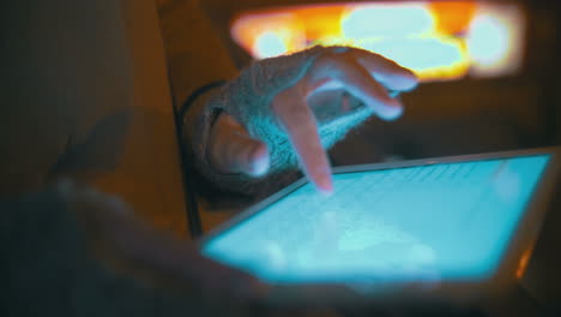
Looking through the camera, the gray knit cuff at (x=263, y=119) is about 40.0 centimetres away.
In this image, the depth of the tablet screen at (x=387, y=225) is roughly 34.3 centimetres.
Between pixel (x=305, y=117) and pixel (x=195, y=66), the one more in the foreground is pixel (x=305, y=117).
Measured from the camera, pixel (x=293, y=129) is 37.9 centimetres away.
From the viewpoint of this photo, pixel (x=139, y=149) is 41.0 centimetres away.
